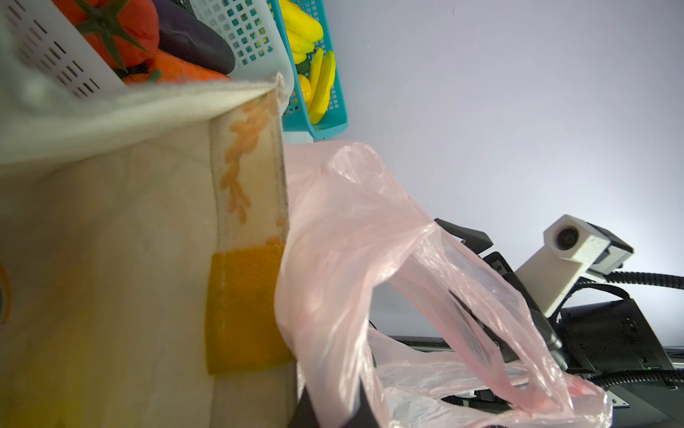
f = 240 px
Question: Checking: how far is the surface at (475,49) from my camera right now in inches?
Answer: 22 inches

Question: between the surface at (524,170) and the surface at (280,48) which is further from camera
Answer: The surface at (524,170)

Question: Tell me the distance from the camera to the surface at (575,194). Report lengths in inches.
Answer: 22 inches

Question: Which has more distance from the camera: the surface at (188,68) or the surface at (539,45)?
Answer: The surface at (539,45)

Question: Estimate the real-world distance between the surface at (539,45) and the surface at (395,21). Report lengths in inches.
Answer: 12 inches

Question: Give me the depth of the surface at (395,21). Report lengths in inches.
Answer: 23 inches

